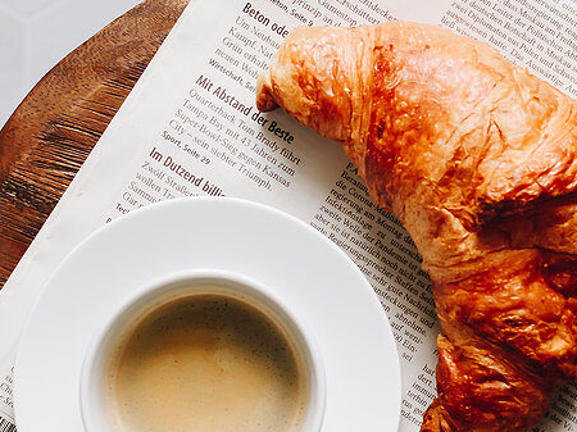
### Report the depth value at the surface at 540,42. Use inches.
approx. 25.1 inches

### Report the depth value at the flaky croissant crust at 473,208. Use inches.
approx. 23.3 inches

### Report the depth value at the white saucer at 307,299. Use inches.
approx. 23.9 inches

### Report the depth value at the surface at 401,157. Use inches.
approx. 23.6 inches

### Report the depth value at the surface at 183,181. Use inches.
approx. 24.8 inches

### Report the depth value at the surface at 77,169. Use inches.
approx. 25.0 inches

